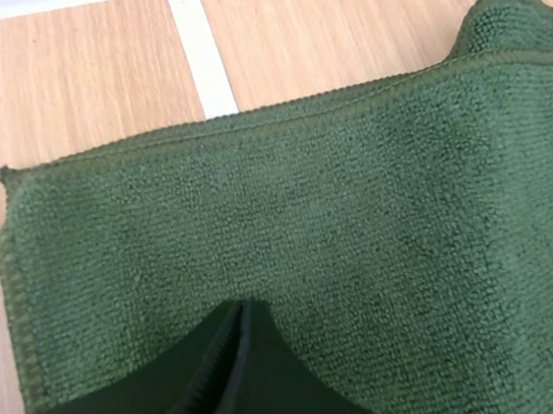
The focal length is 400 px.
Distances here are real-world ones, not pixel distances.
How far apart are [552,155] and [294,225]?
0.10m

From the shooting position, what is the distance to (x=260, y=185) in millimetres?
140

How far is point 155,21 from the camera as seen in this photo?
0.15 meters

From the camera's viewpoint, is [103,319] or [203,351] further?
[103,319]

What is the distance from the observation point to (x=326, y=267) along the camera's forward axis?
0.439 ft

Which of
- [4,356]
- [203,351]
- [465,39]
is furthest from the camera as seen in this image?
[465,39]

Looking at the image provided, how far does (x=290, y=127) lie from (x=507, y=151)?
78 mm

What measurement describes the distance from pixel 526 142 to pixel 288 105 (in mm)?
89

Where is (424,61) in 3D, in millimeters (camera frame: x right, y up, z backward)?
(58, 57, -154)

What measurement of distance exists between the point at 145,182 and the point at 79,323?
4.9cm

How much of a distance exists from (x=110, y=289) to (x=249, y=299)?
4.4 cm

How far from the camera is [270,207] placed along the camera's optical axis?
13.8 cm

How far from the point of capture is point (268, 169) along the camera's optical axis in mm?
142

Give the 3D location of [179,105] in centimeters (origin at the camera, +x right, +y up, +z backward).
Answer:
(-3.4, 3.6, -14.1)

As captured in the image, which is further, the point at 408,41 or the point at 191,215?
the point at 408,41

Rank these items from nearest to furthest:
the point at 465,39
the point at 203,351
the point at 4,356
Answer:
the point at 203,351, the point at 4,356, the point at 465,39

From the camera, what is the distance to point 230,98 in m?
0.14

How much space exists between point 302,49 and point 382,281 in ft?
0.30

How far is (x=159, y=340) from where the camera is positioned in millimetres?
122

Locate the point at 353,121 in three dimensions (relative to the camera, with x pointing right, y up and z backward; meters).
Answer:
(0.029, 0.032, -0.147)

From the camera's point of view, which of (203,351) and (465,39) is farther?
(465,39)

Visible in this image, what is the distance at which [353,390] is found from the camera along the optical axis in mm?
124

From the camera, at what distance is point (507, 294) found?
0.13 meters
